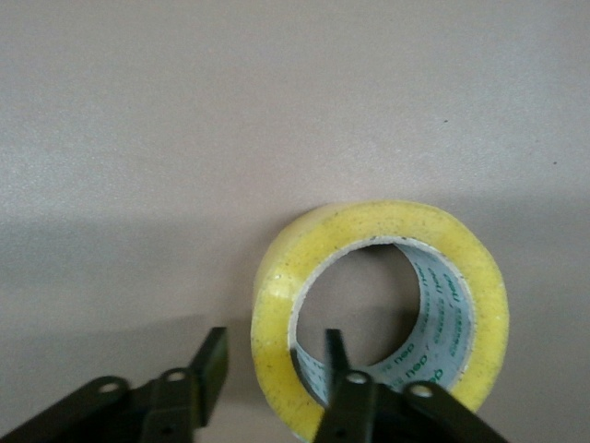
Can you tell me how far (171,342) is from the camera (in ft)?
0.597

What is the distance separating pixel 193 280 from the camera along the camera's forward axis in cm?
18.1

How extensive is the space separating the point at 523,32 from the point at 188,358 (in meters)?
0.249

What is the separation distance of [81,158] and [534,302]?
25.4 cm

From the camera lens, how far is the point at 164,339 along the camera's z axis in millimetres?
182

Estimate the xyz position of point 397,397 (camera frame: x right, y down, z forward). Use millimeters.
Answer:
(32, 55, 114)

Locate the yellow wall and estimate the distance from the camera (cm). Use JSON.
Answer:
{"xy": [277, 318], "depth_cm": 13.6}

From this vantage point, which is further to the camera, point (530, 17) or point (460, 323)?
point (530, 17)

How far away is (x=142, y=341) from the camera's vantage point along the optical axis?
0.180m

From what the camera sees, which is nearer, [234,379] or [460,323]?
[460,323]

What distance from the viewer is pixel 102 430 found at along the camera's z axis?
102 millimetres

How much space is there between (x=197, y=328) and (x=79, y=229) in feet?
0.248

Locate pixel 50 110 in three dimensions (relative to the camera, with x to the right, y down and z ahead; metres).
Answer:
(-0.118, -0.055, 0.168)

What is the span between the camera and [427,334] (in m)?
0.176

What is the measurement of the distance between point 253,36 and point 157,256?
11.9 cm

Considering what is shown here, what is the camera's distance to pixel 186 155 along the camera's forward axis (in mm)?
177

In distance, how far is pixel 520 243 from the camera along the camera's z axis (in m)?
0.201
